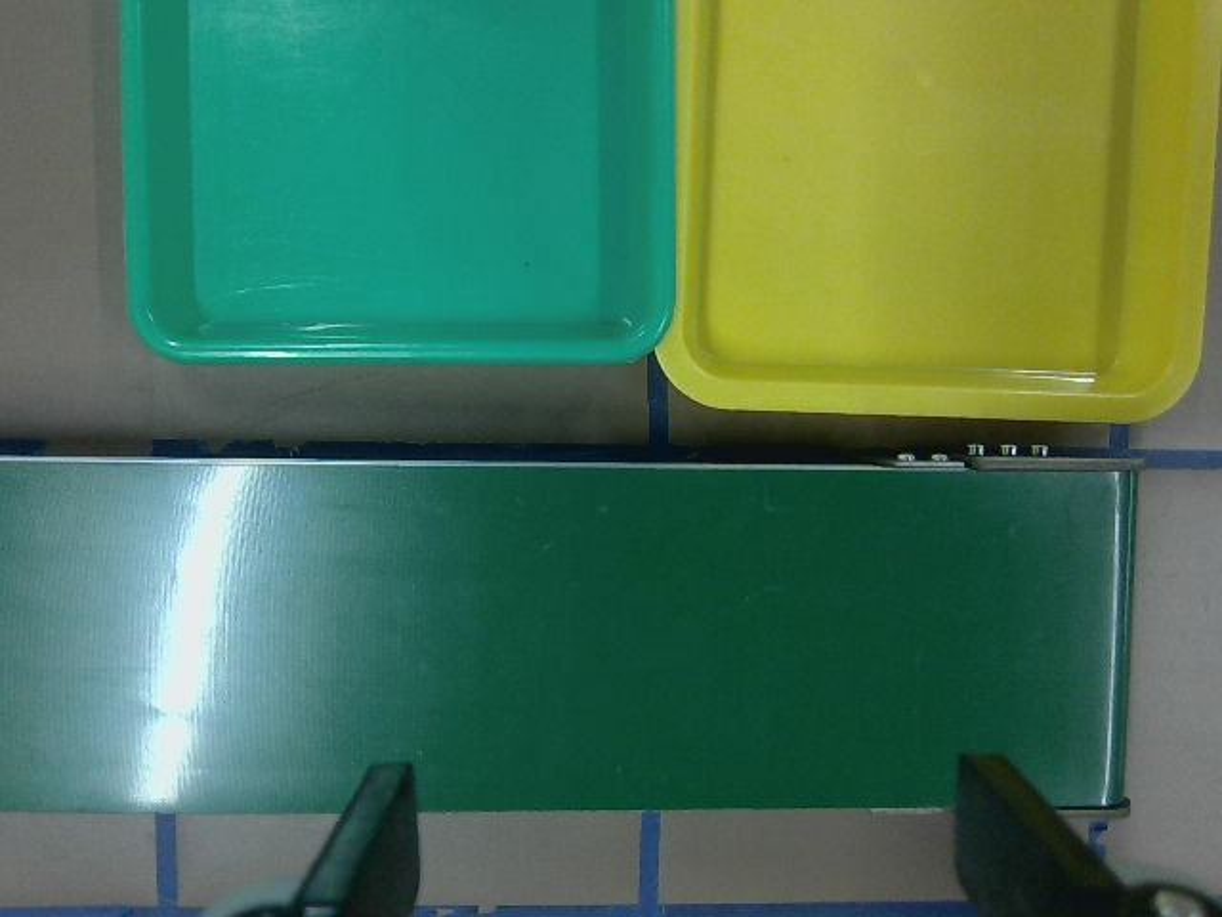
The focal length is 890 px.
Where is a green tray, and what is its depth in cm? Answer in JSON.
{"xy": [371, 180], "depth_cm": 42.2}
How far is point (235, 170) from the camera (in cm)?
41.9
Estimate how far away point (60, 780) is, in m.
0.37
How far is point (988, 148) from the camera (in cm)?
43.5
